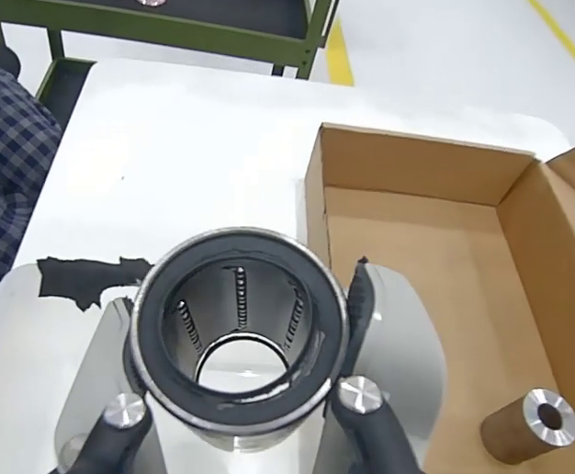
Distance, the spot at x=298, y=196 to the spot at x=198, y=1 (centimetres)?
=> 82.7 centimeters.
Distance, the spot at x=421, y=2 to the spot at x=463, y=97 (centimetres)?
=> 87.9 centimeters.
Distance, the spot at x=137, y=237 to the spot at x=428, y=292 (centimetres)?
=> 25.8 centimeters.
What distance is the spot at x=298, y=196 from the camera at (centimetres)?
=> 44.3 centimeters.
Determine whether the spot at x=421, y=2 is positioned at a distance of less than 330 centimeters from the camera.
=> Yes.
